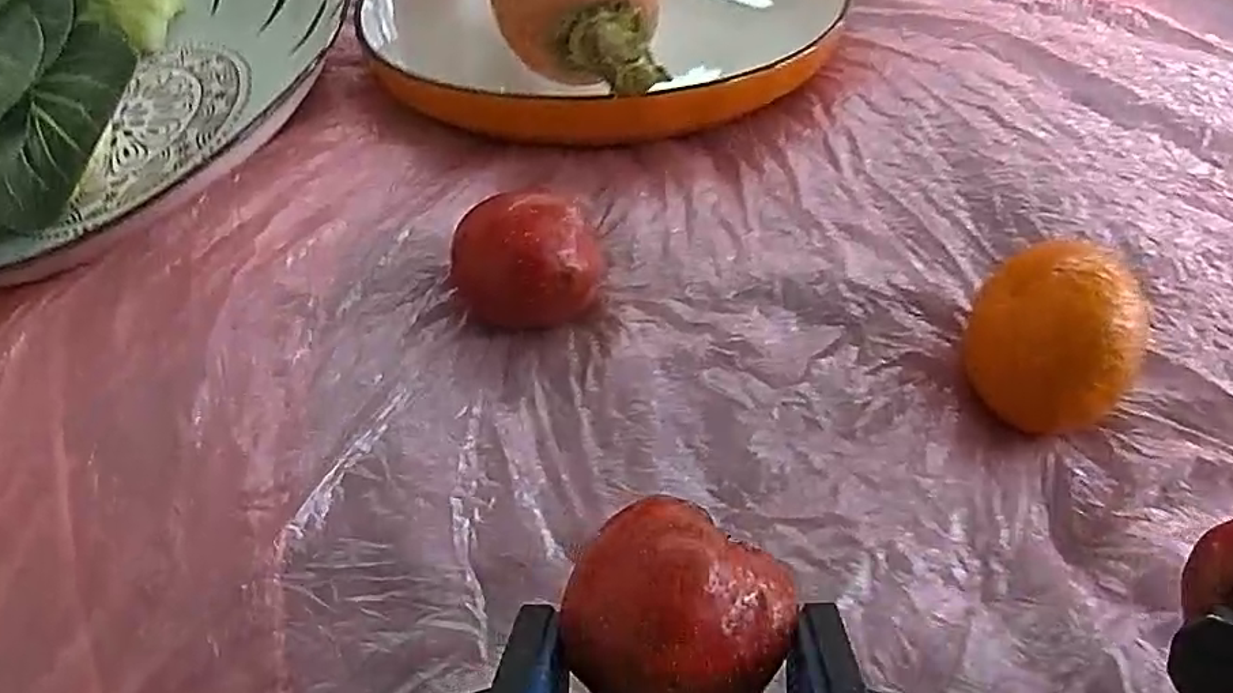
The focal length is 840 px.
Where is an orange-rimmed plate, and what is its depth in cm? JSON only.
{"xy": [746, 68], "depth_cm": 23.4}
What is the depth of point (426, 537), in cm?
15.0
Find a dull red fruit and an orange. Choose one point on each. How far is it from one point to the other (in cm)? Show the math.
Dull red fruit: pixel (677, 636), depth ≈ 10.5 cm
Orange: pixel (1052, 336), depth ≈ 16.3 cm
Gap across the image ≈ 9.1 cm
Depth gap = 16.3 − 10.5 = 5.8 cm
Straight-line distance = √(gap across the image² + depth gap²) = √(9.1² + 5.8²) = 10.8 cm
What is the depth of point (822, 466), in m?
0.168
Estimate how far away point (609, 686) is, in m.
0.108
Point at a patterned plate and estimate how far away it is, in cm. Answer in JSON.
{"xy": [230, 94], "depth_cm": 25.1}
